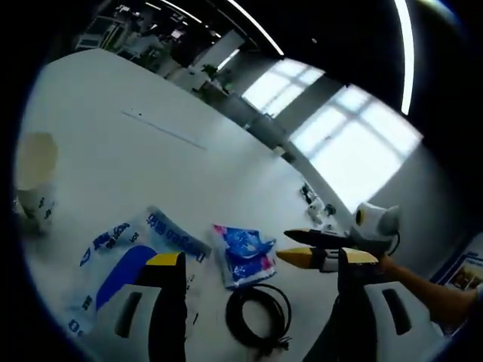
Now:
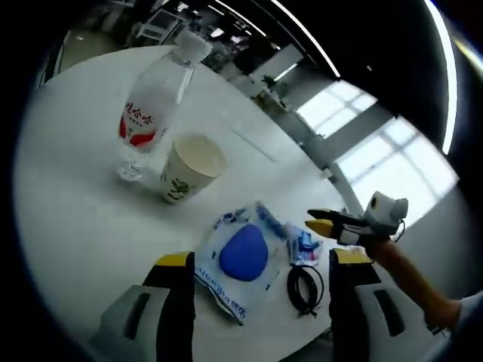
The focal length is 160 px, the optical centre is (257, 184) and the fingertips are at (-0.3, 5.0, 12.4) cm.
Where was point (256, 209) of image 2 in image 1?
[148, 219]
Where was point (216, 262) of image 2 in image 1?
[92, 312]
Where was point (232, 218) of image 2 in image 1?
[108, 241]
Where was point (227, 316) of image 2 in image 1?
out of view
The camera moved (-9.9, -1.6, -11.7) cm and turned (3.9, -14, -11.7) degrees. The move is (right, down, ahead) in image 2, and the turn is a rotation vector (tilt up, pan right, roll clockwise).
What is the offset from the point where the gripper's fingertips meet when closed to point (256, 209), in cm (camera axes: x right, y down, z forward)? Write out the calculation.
Same point in image 1: (148, 219)
Lens distortion: too large to triangulate
Depth ≈ 31.2 cm
Right of the camera = (x - centre x) · depth / focal length = (256 - 257) · 31.2 / 160 = -0.2 cm
Down from the camera = (y - centre y) · depth / focal length = (209 - 184) · 31.2 / 160 = 4.9 cm
From the fingertips = (right, down, depth) - fingertips = (-0.2, 4.9, 31.2) - (-0.3, 5.0, 12.4) = (0.1, -0.1, 18.8) cm
Between the fingers? no
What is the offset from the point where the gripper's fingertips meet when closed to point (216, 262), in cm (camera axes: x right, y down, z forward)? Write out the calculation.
Same point in image 1: (92, 312)
Lens distortion: too large to triangulate
Depth ≈ 18.6 cm
Right of the camera ≈ -5.3 cm
Down from the camera ≈ 10.0 cm
From the fingertips = (right, down, depth) - fingertips = (-5.3, 10.0, 18.6) - (-0.3, 5.0, 12.4) = (-5.0, 5.0, 6.2) cm
Between the fingers? no
